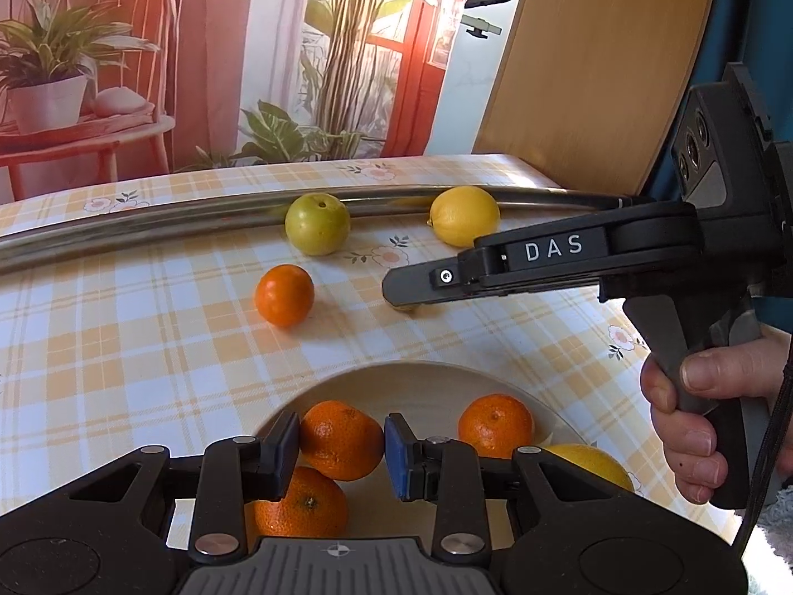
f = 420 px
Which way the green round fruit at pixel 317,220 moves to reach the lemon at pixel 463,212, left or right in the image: right.
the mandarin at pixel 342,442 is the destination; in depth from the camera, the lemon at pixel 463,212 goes closer
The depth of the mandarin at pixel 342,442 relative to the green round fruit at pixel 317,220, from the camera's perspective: closer.
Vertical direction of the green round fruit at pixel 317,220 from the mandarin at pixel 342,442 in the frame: up
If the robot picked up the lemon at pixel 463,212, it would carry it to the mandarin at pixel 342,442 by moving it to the left in the frame.
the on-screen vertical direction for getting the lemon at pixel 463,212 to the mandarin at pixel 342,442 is down
